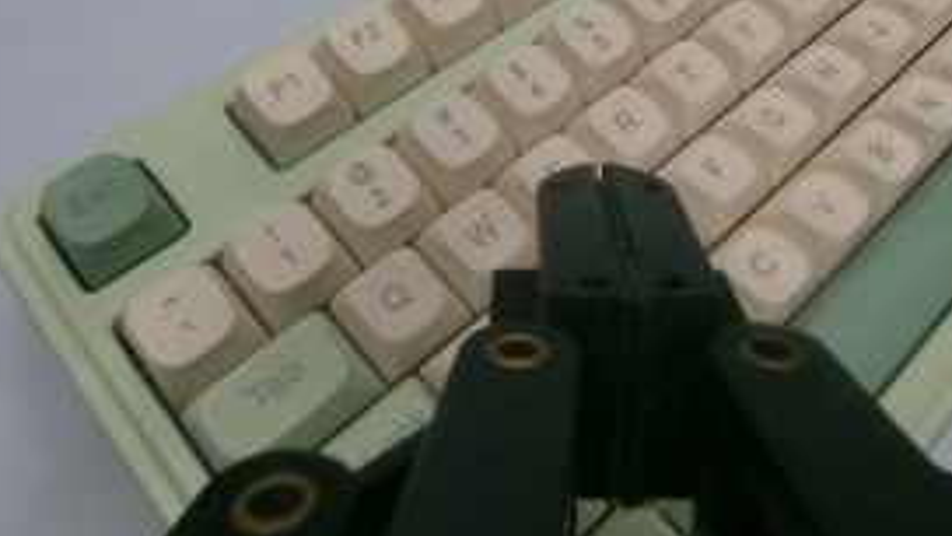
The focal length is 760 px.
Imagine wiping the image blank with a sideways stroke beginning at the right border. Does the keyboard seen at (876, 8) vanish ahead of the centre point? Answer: yes
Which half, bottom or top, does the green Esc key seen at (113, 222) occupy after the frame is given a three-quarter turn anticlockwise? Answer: top
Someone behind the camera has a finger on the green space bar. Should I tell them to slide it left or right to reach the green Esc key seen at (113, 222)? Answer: left
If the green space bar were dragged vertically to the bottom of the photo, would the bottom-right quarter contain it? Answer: yes
